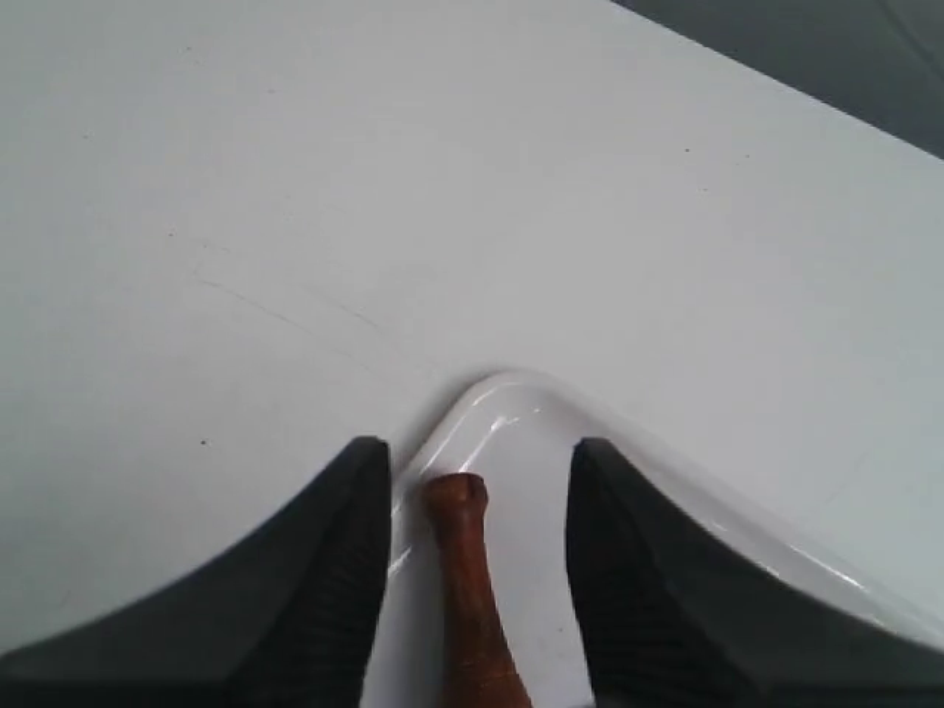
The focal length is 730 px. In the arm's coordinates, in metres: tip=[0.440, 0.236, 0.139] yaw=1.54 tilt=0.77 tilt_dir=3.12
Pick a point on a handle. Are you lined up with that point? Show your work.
Handle: at (483, 679)
Spot straight below the gripper: (466, 587)
Gap right in the picture ~ 0.006 m
Gap up in the picture ~ -0.028 m
Picture right, in the arm's axes = (cos(yaw), sin(yaw)) = (cos(1.54), sin(1.54)) = (0.031, 1.000)
Picture up, in the arm's axes = (-sin(yaw), cos(yaw)) = (-1.000, 0.031)
Move = gap right * picture right + gap up * picture up = 0.006 * (0.031, 1.000) + (-0.028) * (-1.000, 0.031) = (0.028, 0.005) m
Target = tip + move = (0.440, 0.236) + (0.028, 0.005) = (0.468, 0.241) m
Distance to move = sqrt(0.028**2 + 0.005**2) = 0.028 m
Lined up (within 0.02 m)? 0.028 >= 0.02, so no
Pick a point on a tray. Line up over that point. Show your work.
Tray: at (512, 431)
Spot straight below the gripper: (466, 587)
Gap right in the picture ~ 0.018 m
Gap up in the picture ~ 0.061 m
Picture right, in the arm's axes = (cos(yaw), sin(yaw)) = (cos(1.54), sin(1.54)) = (0.031, 1.000)
Picture up, in the arm's axes = (-sin(yaw), cos(yaw)) = (-1.000, 0.031)
Move = gap right * picture right + gap up * picture up = 0.018 * (0.031, 1.000) + 0.061 * (-1.000, 0.031) = (-0.060, 0.020) m
Target = tip + move = (0.440, 0.236) + (-0.060, 0.020) = (0.380, 0.256) m
Distance to move = sqrt((-0.060)**2 + 0.020**2) = 0.063 m
Lined up before moving (within 0.02 m)? 0.063 >= 0.02, so no
